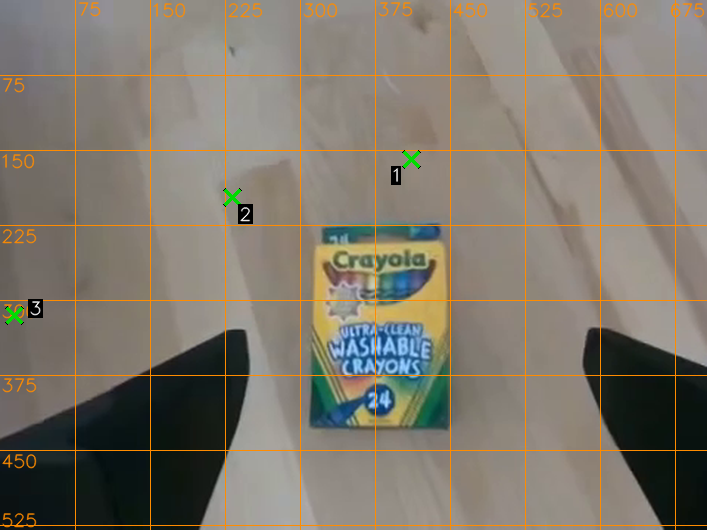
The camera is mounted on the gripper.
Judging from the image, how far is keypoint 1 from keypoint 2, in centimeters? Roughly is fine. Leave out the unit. 12
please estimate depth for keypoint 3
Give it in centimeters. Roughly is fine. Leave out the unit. 31
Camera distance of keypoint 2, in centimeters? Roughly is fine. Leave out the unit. 31
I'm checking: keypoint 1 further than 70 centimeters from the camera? nope
